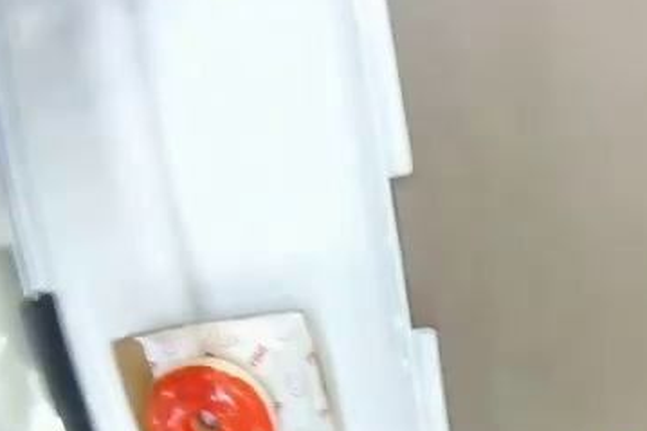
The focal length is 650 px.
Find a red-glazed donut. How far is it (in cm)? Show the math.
Location: (208, 413)
Opposite edges: (146, 419), (273, 419)
Span in pixels = 273 - 146 = 127 px
True span ~ 9.0 cm
Distance = focal length * true span / span in pixels = 650 * 9.0 / 127 = 46.1 cm
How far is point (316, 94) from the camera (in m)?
0.390
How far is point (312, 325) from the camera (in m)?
0.434
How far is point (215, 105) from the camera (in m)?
0.399
